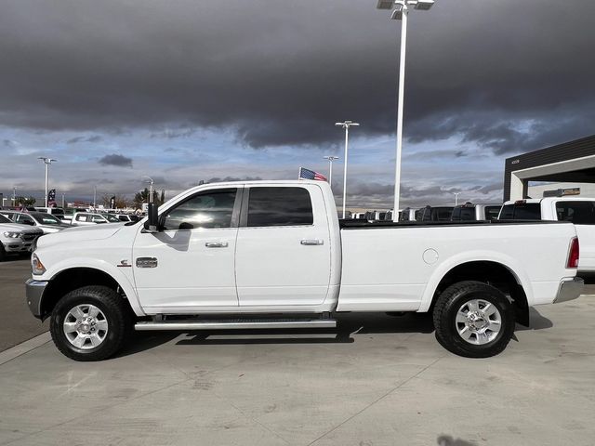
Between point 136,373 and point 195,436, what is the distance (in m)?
1.58

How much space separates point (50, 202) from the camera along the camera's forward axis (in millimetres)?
51500

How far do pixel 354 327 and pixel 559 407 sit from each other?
2984mm

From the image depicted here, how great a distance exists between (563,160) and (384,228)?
31782 mm

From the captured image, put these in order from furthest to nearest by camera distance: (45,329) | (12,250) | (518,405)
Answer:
(12,250) → (45,329) → (518,405)

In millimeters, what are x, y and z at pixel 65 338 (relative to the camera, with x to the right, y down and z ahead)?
(-2567, 1281, 5086)

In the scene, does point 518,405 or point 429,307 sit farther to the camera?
point 429,307

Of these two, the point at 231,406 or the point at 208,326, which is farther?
the point at 208,326

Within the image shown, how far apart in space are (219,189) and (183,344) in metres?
2.05

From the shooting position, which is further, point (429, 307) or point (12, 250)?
point (12, 250)

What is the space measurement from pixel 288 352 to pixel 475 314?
7.18ft

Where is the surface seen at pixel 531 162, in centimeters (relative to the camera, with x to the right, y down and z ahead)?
(1840, -479, 3616)

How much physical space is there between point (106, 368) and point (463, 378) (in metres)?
3.74

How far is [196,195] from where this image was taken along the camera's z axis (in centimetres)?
529

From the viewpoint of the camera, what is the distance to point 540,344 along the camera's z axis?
5.79 m

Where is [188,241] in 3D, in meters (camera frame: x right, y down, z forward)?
(-1.21, 0.20, 5.09)

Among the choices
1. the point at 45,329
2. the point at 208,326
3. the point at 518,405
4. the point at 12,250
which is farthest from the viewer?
the point at 12,250

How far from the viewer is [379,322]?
6855 millimetres

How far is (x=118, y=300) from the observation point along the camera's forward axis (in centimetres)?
511

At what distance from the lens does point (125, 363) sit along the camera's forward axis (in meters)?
5.10

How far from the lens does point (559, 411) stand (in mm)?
3881

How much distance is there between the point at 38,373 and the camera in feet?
15.9

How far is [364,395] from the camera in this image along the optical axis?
13.8 feet
